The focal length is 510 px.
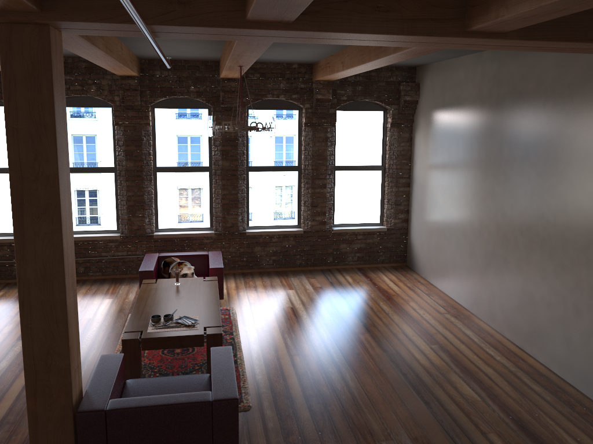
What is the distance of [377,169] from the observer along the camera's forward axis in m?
8.81

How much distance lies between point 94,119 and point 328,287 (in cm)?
442

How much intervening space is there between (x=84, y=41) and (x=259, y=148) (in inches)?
176

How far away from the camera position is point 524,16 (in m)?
2.93

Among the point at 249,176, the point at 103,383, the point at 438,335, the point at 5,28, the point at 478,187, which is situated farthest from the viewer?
the point at 249,176

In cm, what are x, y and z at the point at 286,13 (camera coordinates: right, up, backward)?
(-5, 105, -292)

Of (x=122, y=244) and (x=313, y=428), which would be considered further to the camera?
(x=122, y=244)

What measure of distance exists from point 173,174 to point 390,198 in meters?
3.66

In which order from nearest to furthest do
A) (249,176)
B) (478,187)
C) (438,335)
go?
(438,335), (478,187), (249,176)

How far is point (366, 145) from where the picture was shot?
8747 millimetres

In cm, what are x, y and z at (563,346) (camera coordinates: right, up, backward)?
(265, -147, -508)

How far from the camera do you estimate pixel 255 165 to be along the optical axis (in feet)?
27.8

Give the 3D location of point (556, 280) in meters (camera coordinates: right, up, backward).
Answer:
(2.62, -0.83, -5.18)

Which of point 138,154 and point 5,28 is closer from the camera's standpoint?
point 5,28

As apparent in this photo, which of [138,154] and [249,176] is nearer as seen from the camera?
[138,154]

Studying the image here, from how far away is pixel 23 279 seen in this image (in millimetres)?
3304

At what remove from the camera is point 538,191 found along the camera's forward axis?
214 inches

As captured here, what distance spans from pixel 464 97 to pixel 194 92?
13.0 feet

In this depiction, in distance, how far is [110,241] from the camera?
805 cm

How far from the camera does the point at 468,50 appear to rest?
633 cm

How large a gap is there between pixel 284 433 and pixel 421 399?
4.45 feet

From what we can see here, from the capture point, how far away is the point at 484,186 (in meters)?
6.47

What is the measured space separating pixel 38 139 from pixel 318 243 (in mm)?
5928
